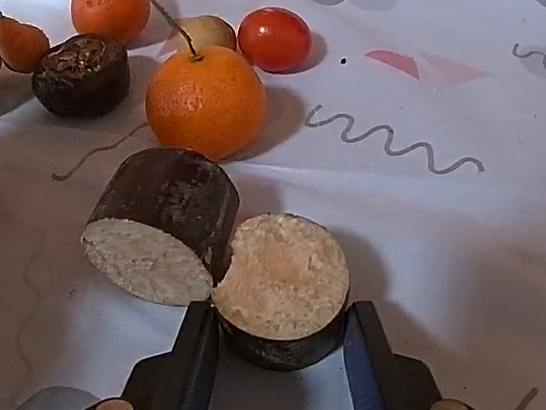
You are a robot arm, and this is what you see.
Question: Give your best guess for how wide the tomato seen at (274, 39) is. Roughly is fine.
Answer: 3 cm

